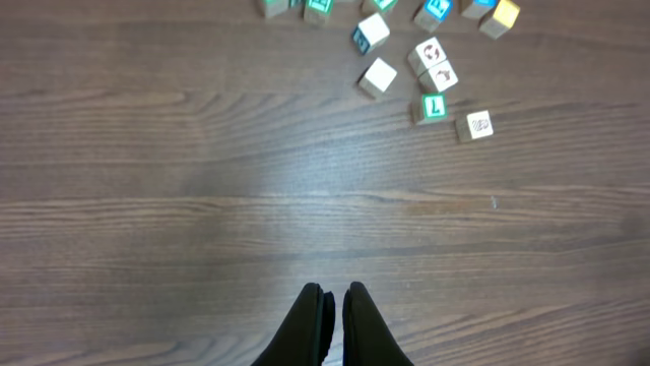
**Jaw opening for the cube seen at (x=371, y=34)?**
~4.0 cm

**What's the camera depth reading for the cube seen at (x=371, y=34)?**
~39.4 cm

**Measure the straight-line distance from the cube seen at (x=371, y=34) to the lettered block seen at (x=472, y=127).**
~16.9 cm

